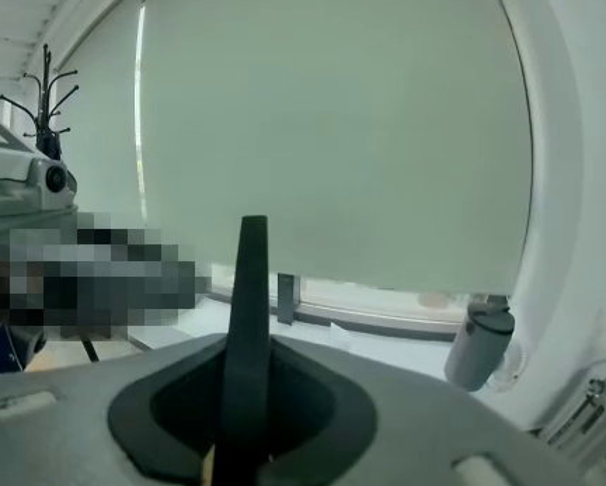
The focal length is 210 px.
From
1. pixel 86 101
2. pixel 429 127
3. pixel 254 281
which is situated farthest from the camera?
pixel 86 101

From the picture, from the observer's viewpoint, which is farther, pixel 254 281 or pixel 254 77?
pixel 254 77

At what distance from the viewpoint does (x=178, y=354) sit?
70mm

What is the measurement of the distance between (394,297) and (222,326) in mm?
880

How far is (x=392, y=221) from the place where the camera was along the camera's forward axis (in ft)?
2.396

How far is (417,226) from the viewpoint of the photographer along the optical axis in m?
0.715

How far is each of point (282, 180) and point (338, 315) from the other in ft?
2.242

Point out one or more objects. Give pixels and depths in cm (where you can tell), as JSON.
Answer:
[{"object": "coat stand", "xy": [44, 90]}, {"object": "big pale roller blind", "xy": [334, 90], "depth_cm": 63.8}]

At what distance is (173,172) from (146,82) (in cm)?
58.1

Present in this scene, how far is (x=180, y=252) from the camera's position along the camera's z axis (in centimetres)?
100.4

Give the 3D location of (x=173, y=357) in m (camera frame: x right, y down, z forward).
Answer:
(-0.047, 0.046, 0.067)

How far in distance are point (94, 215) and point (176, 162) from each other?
1.109 metres

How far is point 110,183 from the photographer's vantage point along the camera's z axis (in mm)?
1023

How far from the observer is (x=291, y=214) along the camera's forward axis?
804mm

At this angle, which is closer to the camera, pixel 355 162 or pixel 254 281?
pixel 254 281

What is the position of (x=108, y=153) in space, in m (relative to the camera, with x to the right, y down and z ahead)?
(-1.275, -0.596, 0.957)

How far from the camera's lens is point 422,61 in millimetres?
547

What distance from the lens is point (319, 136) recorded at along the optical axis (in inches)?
27.49
